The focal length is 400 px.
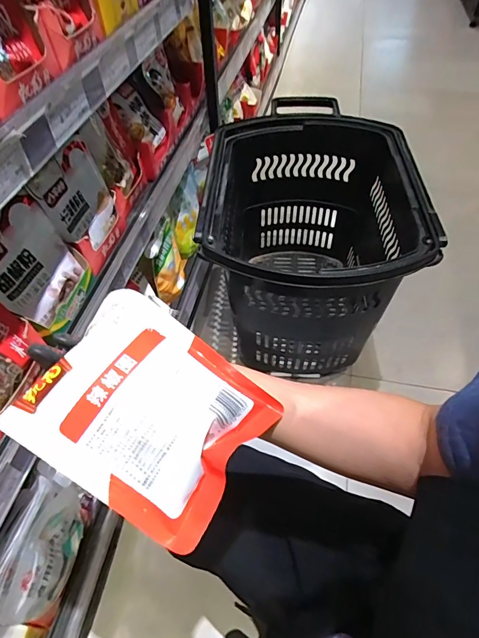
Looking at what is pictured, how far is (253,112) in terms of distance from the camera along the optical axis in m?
1.388

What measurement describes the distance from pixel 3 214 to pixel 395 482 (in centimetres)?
50.5

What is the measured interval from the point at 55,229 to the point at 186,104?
0.513 m

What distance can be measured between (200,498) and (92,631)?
0.504 metres

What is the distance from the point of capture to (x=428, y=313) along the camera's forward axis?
3.278 ft

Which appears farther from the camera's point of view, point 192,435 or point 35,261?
point 35,261

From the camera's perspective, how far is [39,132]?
1.379 ft

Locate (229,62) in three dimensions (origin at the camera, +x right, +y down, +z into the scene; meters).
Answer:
(-0.029, -0.751, 1.161)

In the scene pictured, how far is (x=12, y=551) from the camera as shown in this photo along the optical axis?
1.497 feet

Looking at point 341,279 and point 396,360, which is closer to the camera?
point 341,279

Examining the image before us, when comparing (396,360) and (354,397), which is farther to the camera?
(396,360)

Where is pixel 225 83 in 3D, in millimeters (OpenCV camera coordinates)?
(-39, -682, 1152)

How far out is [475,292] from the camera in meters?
1.052

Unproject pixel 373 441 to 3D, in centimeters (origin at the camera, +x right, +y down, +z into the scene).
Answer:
(11.0, 10.1, 32.6)

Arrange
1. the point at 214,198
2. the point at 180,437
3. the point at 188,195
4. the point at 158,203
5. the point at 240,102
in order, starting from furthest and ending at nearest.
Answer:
the point at 240,102
the point at 188,195
the point at 158,203
the point at 214,198
the point at 180,437

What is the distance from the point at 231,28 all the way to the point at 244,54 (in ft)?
0.287

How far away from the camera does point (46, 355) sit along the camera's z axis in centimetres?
32.6

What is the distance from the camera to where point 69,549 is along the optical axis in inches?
20.80

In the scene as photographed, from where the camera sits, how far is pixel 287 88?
1.824 metres

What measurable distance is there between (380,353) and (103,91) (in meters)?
0.770

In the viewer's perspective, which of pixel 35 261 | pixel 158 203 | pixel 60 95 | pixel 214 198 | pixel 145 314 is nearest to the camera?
pixel 145 314

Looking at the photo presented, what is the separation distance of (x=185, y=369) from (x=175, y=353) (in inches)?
0.67

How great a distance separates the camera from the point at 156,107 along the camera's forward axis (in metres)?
0.788
